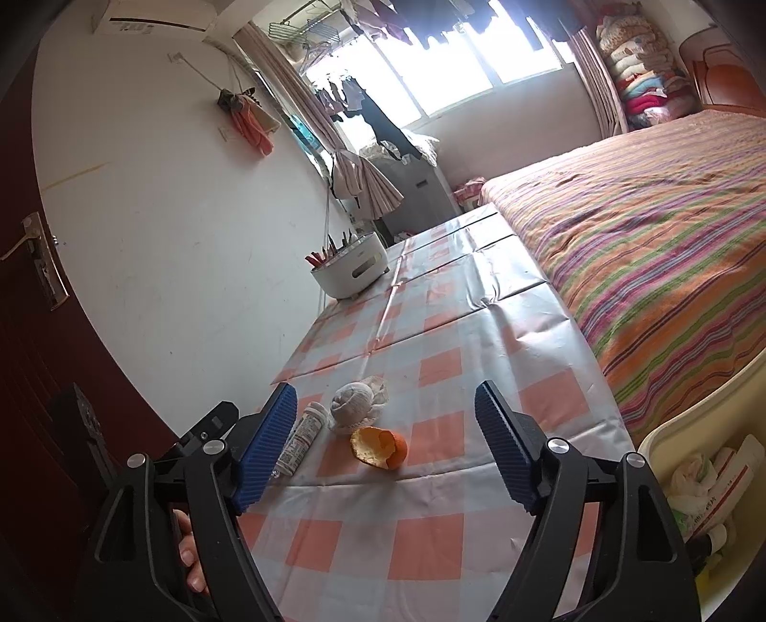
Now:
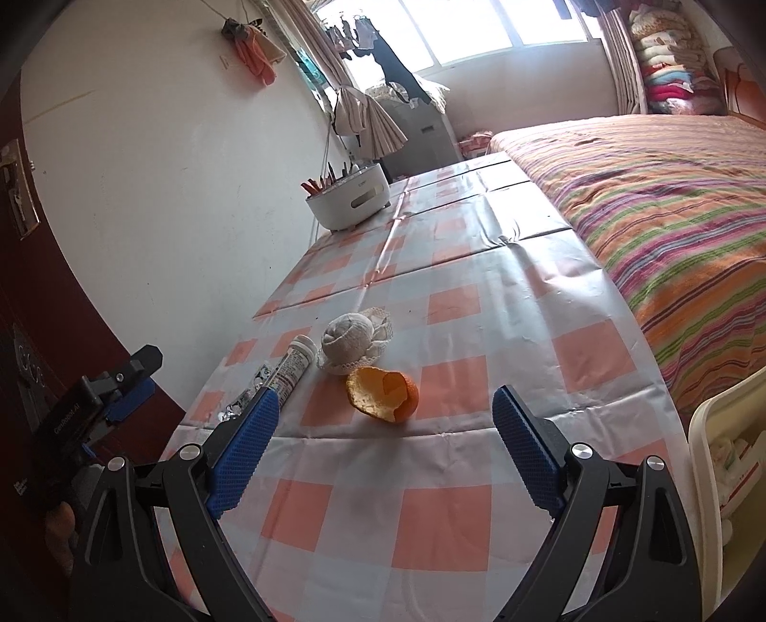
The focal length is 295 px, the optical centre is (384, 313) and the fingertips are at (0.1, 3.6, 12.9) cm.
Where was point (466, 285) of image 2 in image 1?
[451, 349]
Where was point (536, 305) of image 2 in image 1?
[508, 362]
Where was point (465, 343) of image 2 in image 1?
[448, 402]
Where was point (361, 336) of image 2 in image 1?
[362, 402]
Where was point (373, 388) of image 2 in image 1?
[373, 444]
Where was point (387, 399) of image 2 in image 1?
[384, 451]
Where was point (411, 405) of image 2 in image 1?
[399, 455]
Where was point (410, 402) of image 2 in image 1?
[398, 453]
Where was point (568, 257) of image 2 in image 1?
[539, 312]
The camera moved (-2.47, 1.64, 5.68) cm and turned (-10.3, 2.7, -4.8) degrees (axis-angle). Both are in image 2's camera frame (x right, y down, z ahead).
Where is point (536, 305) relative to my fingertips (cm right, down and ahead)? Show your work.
In image 1: (508, 362)
Lens distortion: too large to triangulate
Depth: about 24.4 cm
Right of the camera: about 13.9 cm
Down from the camera: about -0.8 cm
From the fingertips = (right, down, depth) - fingertips = (13.9, -0.8, 24.4) - (0.1, 3.6, 12.9) = (13.8, -4.4, 11.5) cm
If I closed now, would that point be between the fingertips? no
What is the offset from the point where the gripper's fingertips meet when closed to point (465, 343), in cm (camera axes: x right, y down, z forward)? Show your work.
In image 1: (448, 402)
Lens distortion: small
Corrected for the turn = (448, 402) rotated by (10.3, -2.7, 4.8) degrees = (426, 350)
Parallax in x = 426 - 465 = -39 px
Pixels from centre = 426 - 384 = 42 px
Depth = (focal length * move right - pixels from centre * move ahead) / parallax = (295 * (-2.47) - 42 * 5.68) / (-39) = (-728.65 - 238.56) / (-39) = -967.21 / (-39) = 24.8 cm
Right of the camera: about 7.0 cm
Down from the camera: about 2.6 cm
From the fingertips = (right, down, depth) - fingertips = (7.0, 2.6, 24.8) - (0.1, 3.6, 12.9) = (6.9, -1.0, 11.9) cm
If I closed now, would that point be between the fingertips? no
